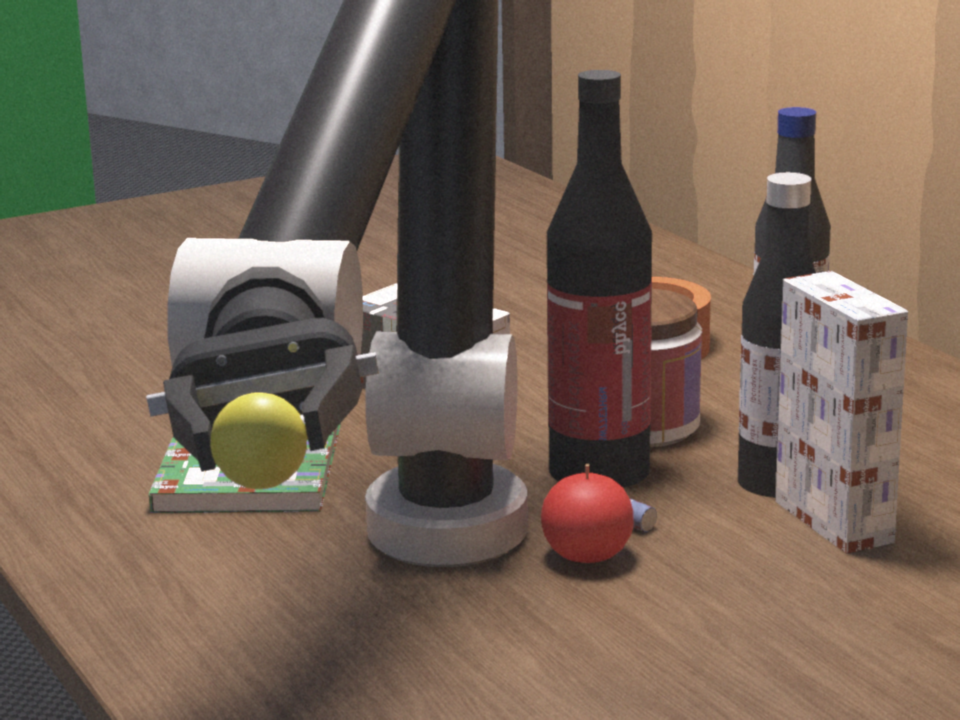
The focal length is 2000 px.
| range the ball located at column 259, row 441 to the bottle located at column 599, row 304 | 0.64 m |
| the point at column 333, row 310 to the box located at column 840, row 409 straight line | 0.42 m |
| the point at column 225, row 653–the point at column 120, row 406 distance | 0.44 m |
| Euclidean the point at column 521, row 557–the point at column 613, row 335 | 0.18 m |
